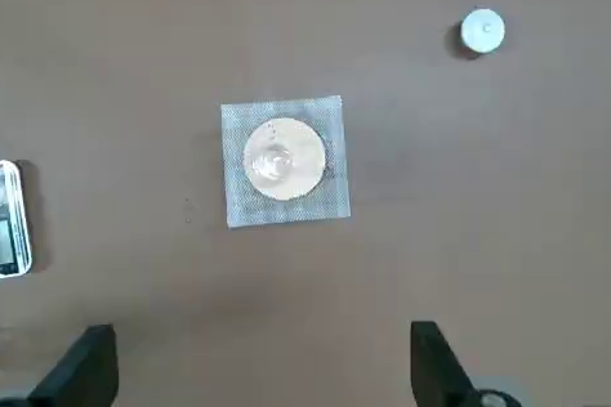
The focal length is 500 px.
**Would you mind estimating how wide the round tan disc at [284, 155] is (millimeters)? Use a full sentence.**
To grasp the round tan disc at [284, 155], the gripper must open about 82 mm.

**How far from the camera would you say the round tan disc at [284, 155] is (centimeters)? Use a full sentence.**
Relative to the camera, the round tan disc at [284, 155] sits at a depth of 50.5 cm.

